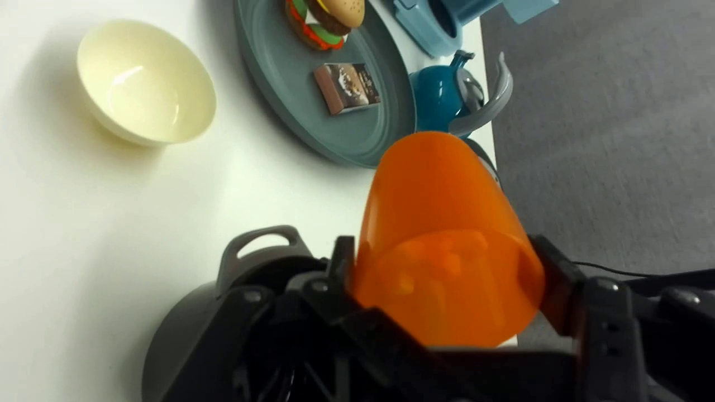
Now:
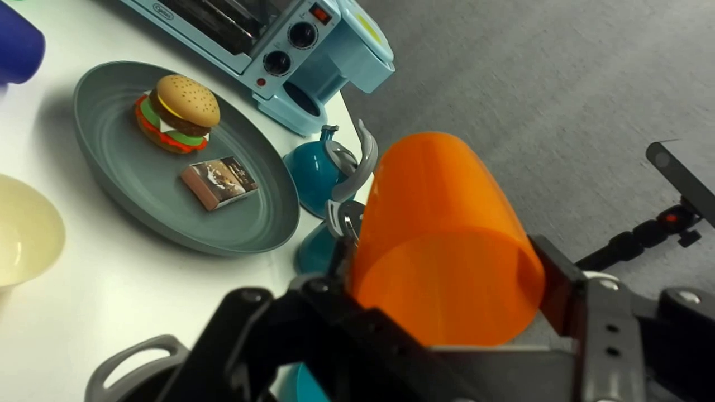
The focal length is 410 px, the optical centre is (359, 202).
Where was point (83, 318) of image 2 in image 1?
[214, 186]
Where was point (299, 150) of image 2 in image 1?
[426, 72]
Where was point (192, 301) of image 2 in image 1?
[303, 197]
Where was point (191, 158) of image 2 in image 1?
[325, 57]
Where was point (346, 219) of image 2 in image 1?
hidden
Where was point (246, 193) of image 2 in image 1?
[368, 105]
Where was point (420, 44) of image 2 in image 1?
out of view
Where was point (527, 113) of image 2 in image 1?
[691, 86]
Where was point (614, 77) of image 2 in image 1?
out of view
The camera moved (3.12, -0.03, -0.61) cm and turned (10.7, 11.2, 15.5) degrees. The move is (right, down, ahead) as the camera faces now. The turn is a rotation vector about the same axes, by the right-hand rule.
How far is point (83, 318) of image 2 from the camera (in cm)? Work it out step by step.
Same point in image 1: (214, 186)
Lens distortion: small
Corrected for the turn = (214, 186) rotated by (-10.7, -11.2, -15.5) degrees = (125, 321)
Parallax in x = 125 - 83 = 42 px
Pixels from centre = 125 - 359 = -234 px
Depth = (focal length * move right - pixels from centre * move ahead) / parallax = (410 * 3.12 - (-234) * (-0.61)) / 42 = (1279.2 - 142.74) / 42 = 1136.46 / 42 = 27.1 cm
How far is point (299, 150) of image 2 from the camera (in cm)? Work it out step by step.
Same point in image 1: (426, 72)
Lens distortion: small
Corrected for the turn = (426, 72) rotated by (-10.7, -11.2, -15.5) degrees = (320, 150)
Parallax in x = 320 - 299 = 21 px
Pixels from centre = 320 - 359 = -39 px
Depth = (focal length * move right - pixels from centre * move ahead) / parallax = (410 * 3.12 - (-39) * (-0.61)) / 21 = (1279.2 - 23.79) / 21 = 1255.41 / 21 = 59.8 cm
